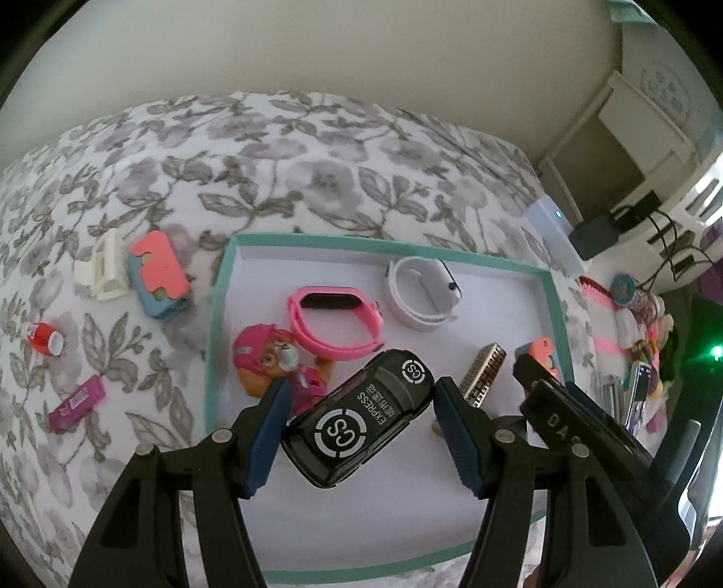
the toy car at <361, 418> compared to the tray at <497, 265>, nearer: the toy car
estimated depth of the spot at pixel <329, 382>: 18.0 centimeters
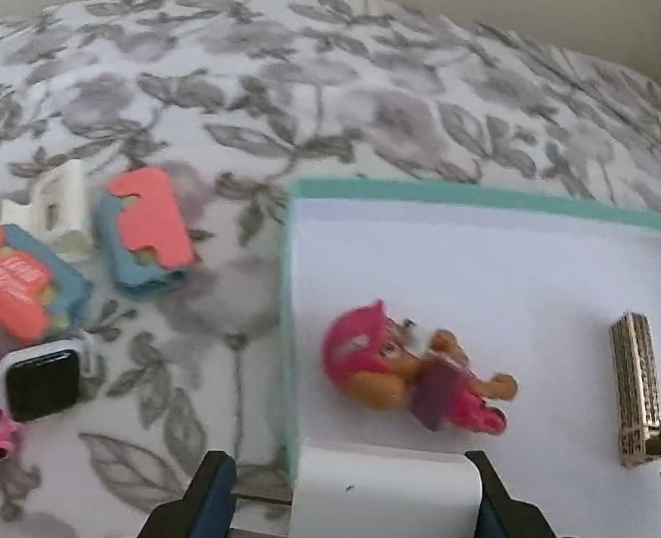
the teal-edged white tray at <291, 307> compared to the floral bedspread at <192, 71>, nearer: the teal-edged white tray
estimated depth of the white clip at <59, 204>: 21.2 centimeters
